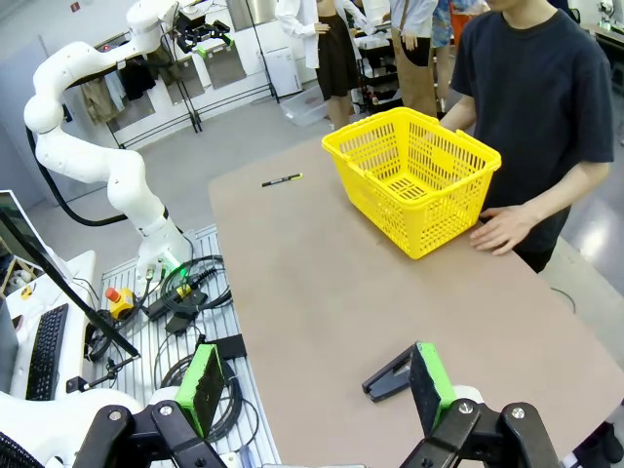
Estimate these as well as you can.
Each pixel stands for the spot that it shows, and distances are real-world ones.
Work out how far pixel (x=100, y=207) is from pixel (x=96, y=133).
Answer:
~120.5 cm
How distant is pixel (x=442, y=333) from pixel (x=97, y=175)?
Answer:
~93.6 cm
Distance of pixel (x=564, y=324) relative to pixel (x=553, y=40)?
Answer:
~56.0 cm
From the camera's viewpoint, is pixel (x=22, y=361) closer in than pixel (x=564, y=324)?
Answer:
No
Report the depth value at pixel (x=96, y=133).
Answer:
~372.0 cm
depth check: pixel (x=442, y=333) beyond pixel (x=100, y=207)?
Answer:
No
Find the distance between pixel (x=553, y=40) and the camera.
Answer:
~50.7 cm
